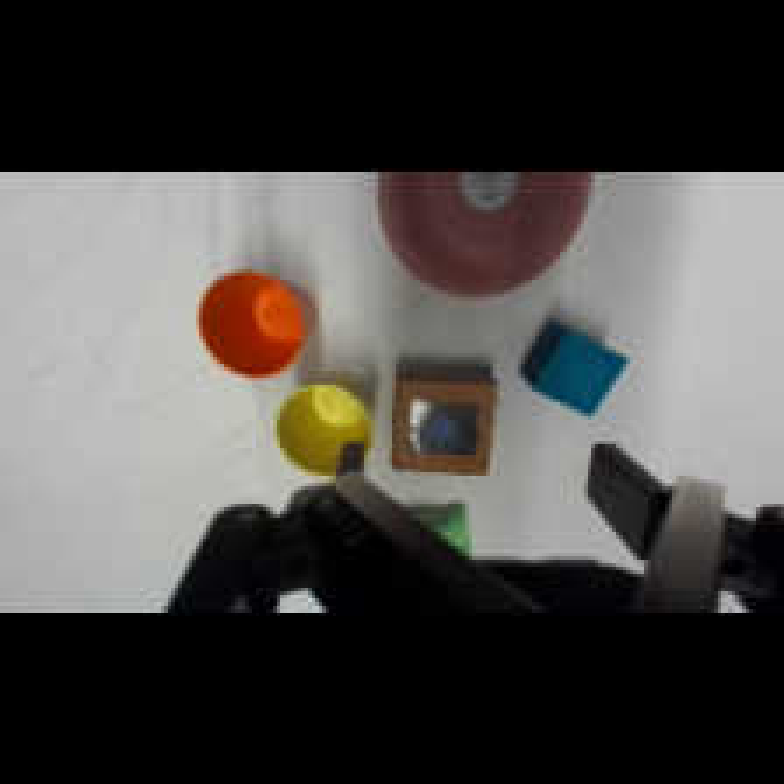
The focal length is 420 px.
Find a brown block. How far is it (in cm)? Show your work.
Location: (481, 397)
Edges: (393, 427), (491, 427)
Span in the image = 491 - 393 = 98 px
Real span ≈ 8.6 cm
Distance from the camera = focal length × real span / span in the image = 420 × 8.6 / 98 = 36.9 cm
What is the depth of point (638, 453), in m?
0.41
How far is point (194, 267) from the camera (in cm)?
38.0
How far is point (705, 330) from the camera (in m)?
0.38
